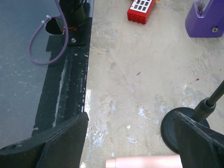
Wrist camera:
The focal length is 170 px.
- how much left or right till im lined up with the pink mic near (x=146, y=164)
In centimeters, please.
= right: 3.1
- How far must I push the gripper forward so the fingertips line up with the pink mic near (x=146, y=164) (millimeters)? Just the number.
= 43
